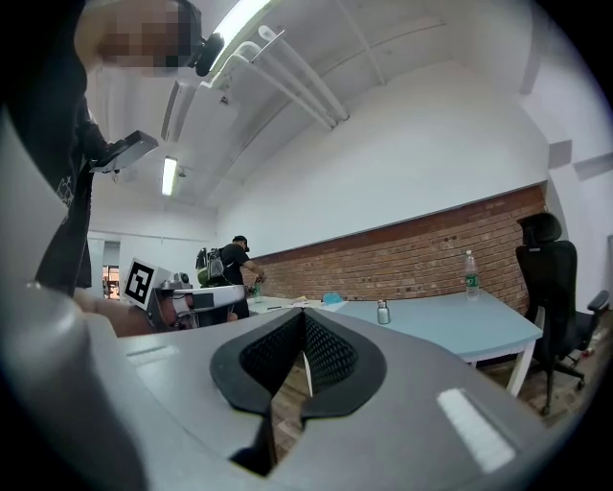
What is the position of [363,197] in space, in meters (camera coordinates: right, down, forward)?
(0.526, -0.400, 1.211)

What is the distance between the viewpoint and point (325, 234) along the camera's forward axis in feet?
4.76

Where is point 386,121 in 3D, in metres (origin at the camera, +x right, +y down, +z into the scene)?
(0.796, -1.171, 1.054)

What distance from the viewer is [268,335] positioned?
0.07m

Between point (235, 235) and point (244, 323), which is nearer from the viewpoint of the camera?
point (244, 323)

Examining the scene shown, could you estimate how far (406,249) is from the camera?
1063 millimetres

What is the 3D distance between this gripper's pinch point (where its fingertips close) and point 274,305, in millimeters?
1602

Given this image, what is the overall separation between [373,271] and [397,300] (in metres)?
0.33

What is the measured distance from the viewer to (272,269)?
2.18m

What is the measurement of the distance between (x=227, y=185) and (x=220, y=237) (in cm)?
135.3

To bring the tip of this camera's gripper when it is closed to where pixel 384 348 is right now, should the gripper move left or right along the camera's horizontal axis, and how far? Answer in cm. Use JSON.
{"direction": "right", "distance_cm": 4.5}

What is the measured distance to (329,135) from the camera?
58.67 inches

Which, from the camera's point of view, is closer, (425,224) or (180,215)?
(425,224)

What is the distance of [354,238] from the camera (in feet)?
4.50

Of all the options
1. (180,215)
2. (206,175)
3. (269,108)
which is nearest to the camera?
(269,108)

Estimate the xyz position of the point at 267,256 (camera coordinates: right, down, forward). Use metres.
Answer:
(-0.588, 0.234, 2.270)

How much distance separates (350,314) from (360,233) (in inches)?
29.03

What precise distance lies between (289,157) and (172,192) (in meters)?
3.15

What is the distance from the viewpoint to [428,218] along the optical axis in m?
0.95

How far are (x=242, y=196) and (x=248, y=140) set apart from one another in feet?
3.83

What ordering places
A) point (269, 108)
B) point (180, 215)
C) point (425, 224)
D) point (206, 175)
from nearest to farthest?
point (425, 224) < point (269, 108) < point (206, 175) < point (180, 215)

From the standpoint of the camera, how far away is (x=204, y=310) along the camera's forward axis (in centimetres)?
17.3

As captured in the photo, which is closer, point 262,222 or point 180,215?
point 262,222

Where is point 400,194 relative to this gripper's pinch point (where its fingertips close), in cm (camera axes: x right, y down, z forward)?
(77.5, -43.4, 89.7)

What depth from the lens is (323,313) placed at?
0.308ft

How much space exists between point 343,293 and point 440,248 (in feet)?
3.17

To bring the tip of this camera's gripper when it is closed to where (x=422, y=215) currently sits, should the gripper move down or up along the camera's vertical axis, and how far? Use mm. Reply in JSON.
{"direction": "up", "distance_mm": 254}
